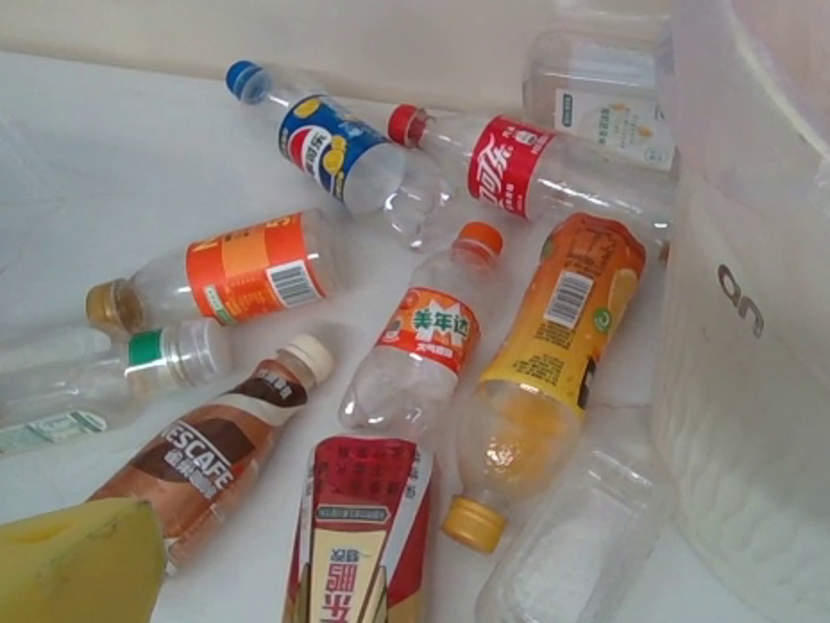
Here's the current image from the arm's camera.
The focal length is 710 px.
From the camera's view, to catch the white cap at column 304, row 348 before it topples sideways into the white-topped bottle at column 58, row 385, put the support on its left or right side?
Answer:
left
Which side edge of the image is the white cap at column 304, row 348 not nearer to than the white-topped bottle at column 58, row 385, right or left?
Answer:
left
